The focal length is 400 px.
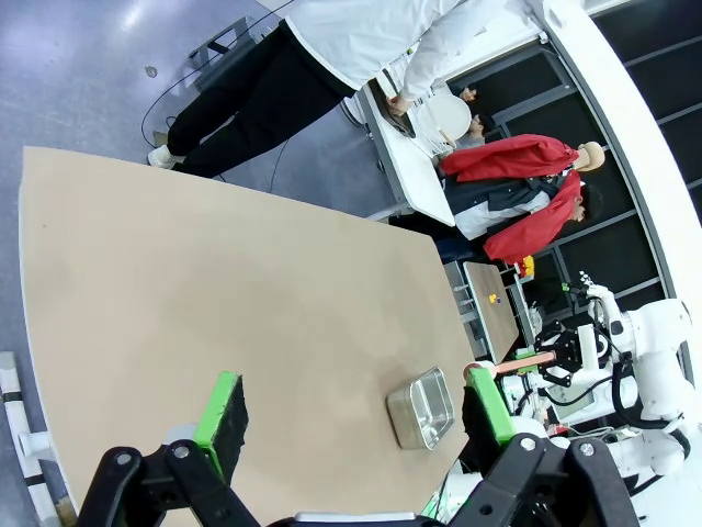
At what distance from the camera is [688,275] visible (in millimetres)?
3082

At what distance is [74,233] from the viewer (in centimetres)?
30.6

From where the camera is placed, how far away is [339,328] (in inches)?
24.70

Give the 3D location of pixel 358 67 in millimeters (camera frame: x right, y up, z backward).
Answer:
(23, 551, -992)

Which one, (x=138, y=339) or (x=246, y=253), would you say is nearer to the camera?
(x=138, y=339)

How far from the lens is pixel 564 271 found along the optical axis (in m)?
3.96

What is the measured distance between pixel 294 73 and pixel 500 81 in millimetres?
4176

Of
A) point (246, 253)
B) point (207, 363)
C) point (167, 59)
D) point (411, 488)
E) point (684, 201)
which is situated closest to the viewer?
point (207, 363)

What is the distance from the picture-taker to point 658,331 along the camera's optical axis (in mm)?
541

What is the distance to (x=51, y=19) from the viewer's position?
3.653 ft

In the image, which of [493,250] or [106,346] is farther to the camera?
[493,250]

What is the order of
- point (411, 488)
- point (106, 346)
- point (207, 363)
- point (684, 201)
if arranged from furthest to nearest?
point (684, 201)
point (411, 488)
point (207, 363)
point (106, 346)

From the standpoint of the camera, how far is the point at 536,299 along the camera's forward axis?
4139 mm

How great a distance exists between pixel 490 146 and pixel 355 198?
4.029ft

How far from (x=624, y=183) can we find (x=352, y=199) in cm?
310.4

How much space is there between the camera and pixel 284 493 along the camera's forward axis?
1.325 ft

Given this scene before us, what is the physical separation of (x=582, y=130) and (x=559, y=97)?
0.48 meters

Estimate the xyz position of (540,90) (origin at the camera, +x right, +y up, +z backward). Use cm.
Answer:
(224.7, 211.3, -400.2)

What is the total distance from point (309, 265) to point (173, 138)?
1.06m

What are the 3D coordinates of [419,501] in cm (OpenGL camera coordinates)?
(12.7, -42.1, -63.6)

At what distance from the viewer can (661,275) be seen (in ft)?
10.94

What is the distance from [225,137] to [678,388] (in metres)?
1.37

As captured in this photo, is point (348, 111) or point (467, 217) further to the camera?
point (348, 111)
